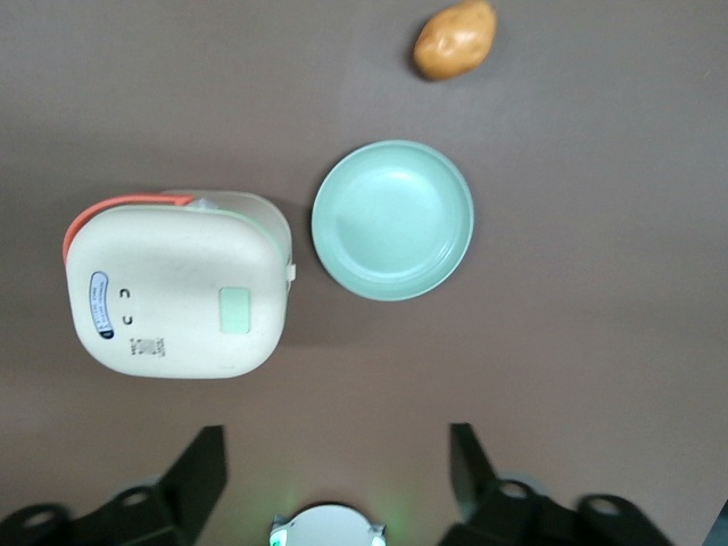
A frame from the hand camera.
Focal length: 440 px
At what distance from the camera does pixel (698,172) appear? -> Approximately 57.2 centimeters.
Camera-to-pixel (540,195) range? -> 56.6 centimeters.
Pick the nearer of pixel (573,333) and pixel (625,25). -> Pixel (625,25), I think.
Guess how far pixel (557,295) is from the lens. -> Looks like 61.4 centimeters.
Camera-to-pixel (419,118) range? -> 52.6 centimeters from the camera.
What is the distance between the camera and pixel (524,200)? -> Pixel (524,200) sits about 56.7 centimeters away.
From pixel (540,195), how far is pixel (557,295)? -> Roughly 14.7 centimeters.
